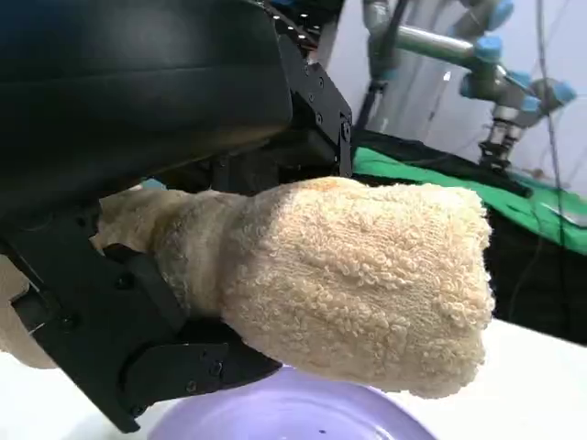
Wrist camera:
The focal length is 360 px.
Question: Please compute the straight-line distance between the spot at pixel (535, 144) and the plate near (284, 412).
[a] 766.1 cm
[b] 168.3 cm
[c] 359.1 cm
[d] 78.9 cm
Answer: b

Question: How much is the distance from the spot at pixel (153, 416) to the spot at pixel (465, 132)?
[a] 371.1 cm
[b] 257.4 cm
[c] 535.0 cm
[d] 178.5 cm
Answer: d

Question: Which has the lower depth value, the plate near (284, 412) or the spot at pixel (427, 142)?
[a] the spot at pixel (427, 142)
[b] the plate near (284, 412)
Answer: b

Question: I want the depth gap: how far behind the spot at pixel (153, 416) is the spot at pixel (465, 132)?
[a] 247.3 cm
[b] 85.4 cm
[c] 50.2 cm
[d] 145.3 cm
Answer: d

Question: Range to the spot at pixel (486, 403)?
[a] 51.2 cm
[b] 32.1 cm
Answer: b

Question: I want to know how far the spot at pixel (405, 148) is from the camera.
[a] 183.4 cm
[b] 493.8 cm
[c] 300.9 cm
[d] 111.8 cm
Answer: d

